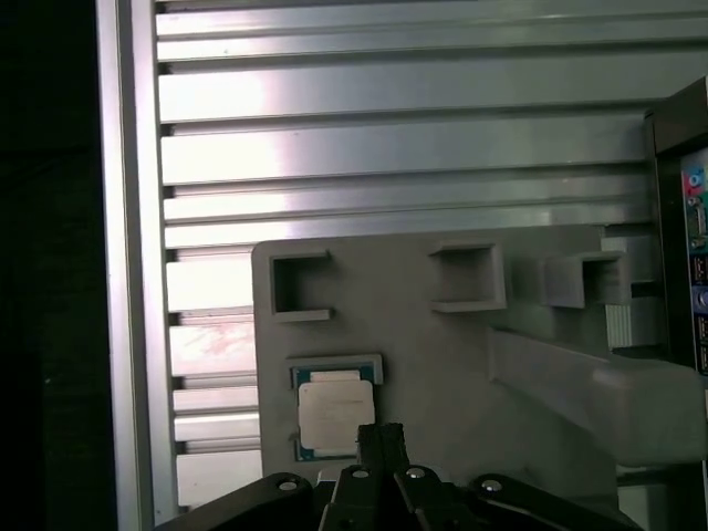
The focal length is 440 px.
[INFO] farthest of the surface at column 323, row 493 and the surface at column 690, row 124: The surface at column 690, row 124.
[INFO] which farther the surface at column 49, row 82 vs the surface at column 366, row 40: The surface at column 49, row 82.
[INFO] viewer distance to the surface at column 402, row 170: 28cm.
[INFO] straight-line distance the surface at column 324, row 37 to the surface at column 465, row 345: 21cm.
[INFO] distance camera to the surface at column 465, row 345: 27cm.
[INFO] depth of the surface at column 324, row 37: 28cm.
